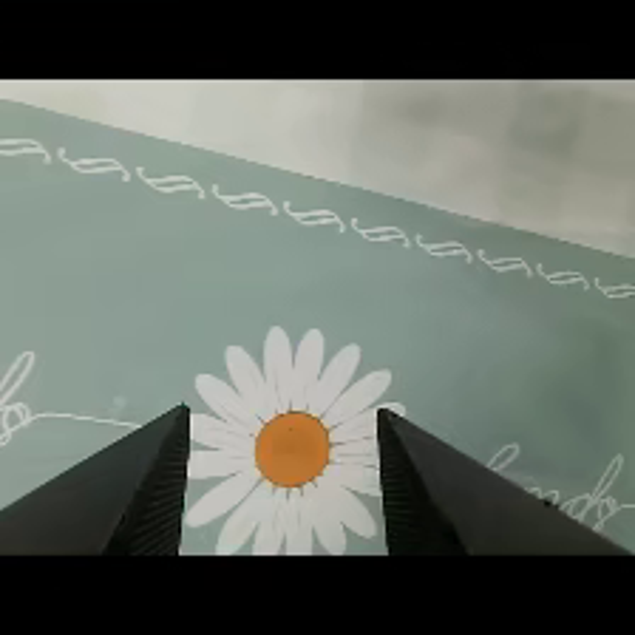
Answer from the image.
In this image, the depth of the spot at pixel column 318, row 423 is roughly 34.2 cm.
The spot at pixel column 486, row 429 appears at a camera distance of 36.3 cm.
Comparing how far the spot at pixel column 52, row 165 and the spot at pixel column 579, row 350 are from the camera, the farther is the spot at pixel column 579, row 350.
The spot at pixel column 625, row 520 lies at roughly 38.6 cm from the camera.
The depth of the spot at pixel column 321, row 415 is 34.2 cm.
In this image, the depth of the spot at pixel column 216, row 120 is roughly 32.2 cm.
